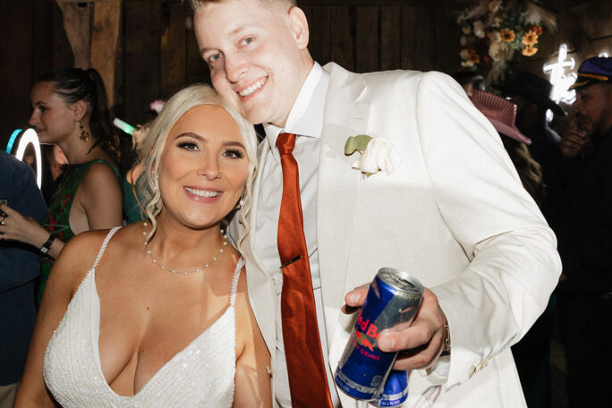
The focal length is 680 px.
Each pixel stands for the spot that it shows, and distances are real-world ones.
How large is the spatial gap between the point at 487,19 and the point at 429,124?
3817mm

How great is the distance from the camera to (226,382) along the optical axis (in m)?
1.85

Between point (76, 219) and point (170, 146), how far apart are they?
136 cm

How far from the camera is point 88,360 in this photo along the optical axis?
1.83 meters

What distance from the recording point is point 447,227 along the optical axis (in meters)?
1.59

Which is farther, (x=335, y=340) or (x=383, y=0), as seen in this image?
(x=383, y=0)

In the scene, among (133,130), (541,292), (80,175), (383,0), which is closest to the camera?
(541,292)

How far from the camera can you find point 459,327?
1.22 metres

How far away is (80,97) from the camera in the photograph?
10.8 ft

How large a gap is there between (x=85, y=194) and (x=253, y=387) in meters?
1.54

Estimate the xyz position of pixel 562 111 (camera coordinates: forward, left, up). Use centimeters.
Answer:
(424, -156, 57)

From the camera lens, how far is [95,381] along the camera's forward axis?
1.82m

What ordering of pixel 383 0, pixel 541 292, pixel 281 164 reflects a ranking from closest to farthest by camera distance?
pixel 541 292 < pixel 281 164 < pixel 383 0

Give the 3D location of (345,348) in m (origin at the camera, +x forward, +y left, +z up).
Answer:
(1.24, -0.07, -0.26)

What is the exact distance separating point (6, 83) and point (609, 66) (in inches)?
165

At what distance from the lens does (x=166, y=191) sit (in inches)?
74.4

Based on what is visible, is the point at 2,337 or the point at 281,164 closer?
the point at 281,164

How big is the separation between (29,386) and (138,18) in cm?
399

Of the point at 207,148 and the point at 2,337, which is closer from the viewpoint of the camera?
the point at 207,148

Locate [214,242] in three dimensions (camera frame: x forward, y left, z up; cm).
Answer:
(199, 27, -11)

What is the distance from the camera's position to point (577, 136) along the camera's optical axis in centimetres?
390

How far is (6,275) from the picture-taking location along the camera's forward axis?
3.14 m

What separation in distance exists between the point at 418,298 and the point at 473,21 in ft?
14.7
